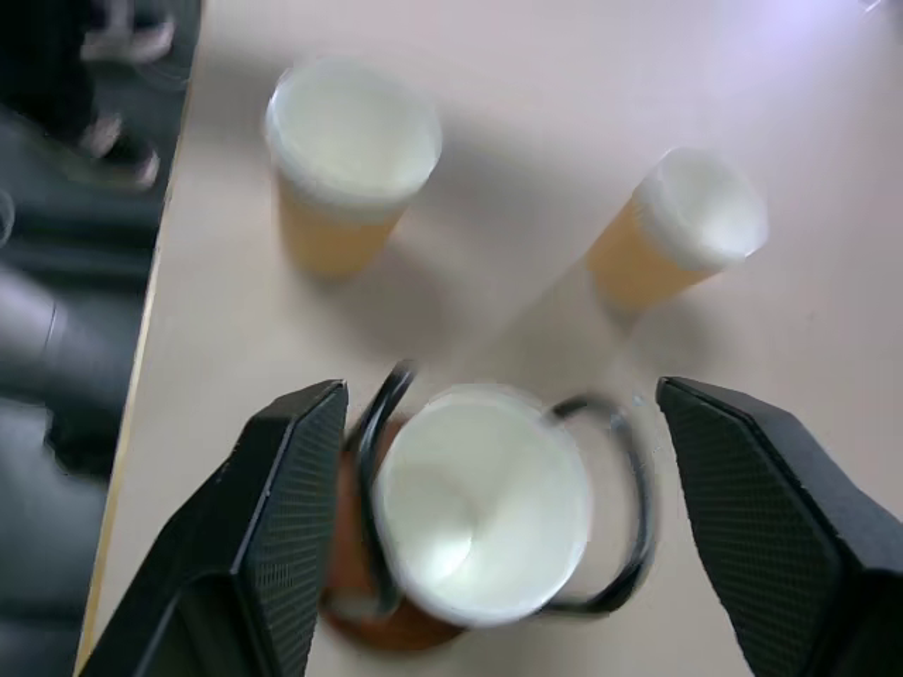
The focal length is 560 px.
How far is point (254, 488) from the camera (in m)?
0.065
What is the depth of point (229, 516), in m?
0.062
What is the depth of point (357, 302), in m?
0.299
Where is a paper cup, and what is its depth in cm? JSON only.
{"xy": [353, 137], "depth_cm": 27.3}
